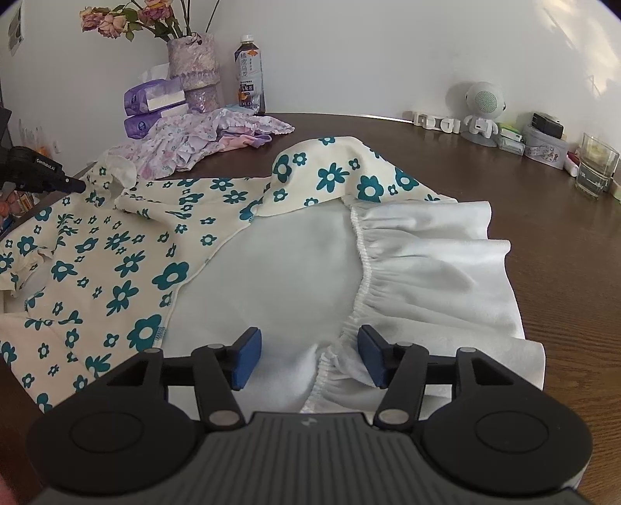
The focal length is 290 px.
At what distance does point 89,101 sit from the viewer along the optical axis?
0.813 metres

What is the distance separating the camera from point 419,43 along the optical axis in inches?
17.66

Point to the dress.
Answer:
(117, 249)

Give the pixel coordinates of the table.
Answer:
(563, 241)

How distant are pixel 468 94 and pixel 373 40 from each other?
232 millimetres

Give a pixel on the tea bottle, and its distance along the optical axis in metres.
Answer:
(249, 76), 0.559 metres

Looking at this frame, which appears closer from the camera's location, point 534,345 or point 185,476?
point 185,476

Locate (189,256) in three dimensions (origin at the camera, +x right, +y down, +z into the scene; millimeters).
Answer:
(-102, -5, 229)

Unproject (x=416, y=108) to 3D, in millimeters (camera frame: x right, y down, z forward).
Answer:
(235, -345, 549)

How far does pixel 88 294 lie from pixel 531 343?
324 millimetres

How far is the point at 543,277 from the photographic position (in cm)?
19.9

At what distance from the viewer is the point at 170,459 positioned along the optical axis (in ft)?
0.131

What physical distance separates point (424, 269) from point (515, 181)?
0.304 m

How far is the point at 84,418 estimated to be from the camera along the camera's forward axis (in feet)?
0.142

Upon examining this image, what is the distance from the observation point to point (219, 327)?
0.581 ft

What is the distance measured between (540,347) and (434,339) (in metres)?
0.066

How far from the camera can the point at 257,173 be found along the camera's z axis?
362 millimetres

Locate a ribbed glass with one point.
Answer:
[596,167]

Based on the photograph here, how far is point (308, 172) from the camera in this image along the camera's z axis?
0.820ft

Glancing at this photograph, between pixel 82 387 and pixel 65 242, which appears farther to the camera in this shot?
pixel 65 242

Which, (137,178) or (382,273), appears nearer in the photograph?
(382,273)
